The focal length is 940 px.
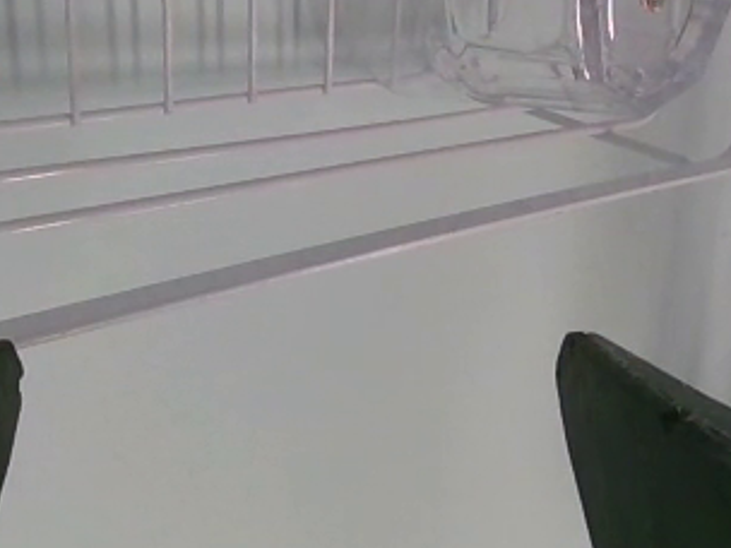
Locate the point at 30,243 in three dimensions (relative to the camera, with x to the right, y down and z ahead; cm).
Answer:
(-9.9, -0.9, 26.9)

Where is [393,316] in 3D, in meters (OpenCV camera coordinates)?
(0.010, 0.016, 0.375)

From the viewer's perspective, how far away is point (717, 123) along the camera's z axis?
49.4 cm

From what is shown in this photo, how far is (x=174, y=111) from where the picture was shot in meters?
0.286

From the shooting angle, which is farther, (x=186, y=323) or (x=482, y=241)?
(x=482, y=241)

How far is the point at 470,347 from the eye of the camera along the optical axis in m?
0.410

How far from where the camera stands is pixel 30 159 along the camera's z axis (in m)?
0.261

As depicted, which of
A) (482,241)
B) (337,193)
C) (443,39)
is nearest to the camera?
(443,39)

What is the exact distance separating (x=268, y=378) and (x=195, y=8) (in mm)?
133

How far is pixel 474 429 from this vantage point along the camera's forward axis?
426mm

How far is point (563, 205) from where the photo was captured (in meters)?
0.239

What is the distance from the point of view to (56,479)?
0.294 meters

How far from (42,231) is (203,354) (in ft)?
0.245

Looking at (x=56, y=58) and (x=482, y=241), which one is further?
(x=482, y=241)

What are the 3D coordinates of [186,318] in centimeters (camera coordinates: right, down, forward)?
(-6.0, 1.5, 31.1)

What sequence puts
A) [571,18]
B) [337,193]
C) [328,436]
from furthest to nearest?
1. [328,436]
2. [337,193]
3. [571,18]

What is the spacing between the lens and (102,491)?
0.306 meters

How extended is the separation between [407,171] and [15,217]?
0.152 metres

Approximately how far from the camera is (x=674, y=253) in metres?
0.497

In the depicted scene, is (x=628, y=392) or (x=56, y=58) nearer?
(x=628, y=392)

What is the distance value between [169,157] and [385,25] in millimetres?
98

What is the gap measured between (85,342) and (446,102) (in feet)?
0.544

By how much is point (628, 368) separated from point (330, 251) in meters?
0.085
